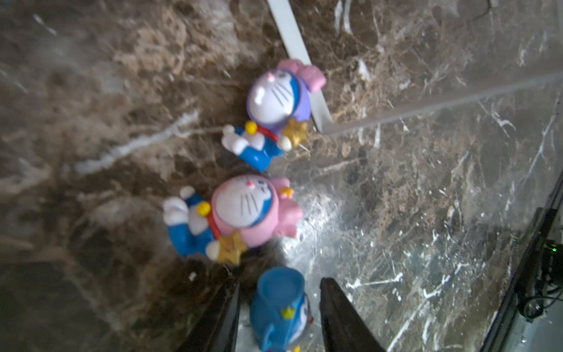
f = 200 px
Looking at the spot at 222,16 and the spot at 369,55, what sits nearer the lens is the spot at 222,16.
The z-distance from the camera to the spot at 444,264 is 0.195 metres.
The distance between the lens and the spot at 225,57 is 0.094 metres.
